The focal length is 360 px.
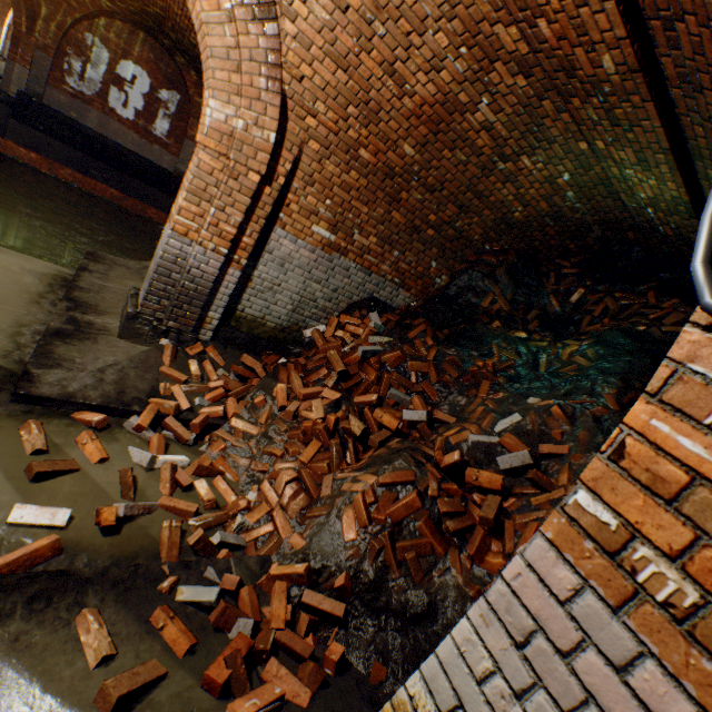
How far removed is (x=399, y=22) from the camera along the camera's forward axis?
3.25 meters

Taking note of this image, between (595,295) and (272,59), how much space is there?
5.39m

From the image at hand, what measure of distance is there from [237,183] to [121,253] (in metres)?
13.9

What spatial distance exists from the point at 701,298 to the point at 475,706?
1.23 m

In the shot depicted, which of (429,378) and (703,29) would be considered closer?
(703,29)

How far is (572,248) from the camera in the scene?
20.0ft

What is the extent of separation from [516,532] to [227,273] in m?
4.21

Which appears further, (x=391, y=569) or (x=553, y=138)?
(x=553, y=138)

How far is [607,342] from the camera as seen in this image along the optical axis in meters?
4.57

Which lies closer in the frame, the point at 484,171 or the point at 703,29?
the point at 703,29

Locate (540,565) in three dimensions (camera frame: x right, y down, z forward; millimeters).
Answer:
(507, 577, 979)

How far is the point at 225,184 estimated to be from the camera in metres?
3.97

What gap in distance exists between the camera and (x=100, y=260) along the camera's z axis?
20.2 feet

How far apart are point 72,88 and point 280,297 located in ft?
51.2

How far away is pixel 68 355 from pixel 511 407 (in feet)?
15.8

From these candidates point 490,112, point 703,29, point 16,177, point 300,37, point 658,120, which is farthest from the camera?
point 16,177

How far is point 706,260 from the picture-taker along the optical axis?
2.60ft

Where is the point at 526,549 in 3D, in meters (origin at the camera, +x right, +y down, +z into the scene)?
(0.49, 0.55, 1.02)

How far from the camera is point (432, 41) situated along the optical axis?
3354 mm

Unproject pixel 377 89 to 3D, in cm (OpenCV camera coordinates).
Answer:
(23, -288, 384)

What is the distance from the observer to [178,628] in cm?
214

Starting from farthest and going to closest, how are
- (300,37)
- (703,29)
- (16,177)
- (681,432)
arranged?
(16,177), (300,37), (703,29), (681,432)

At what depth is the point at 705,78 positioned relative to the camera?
2387mm
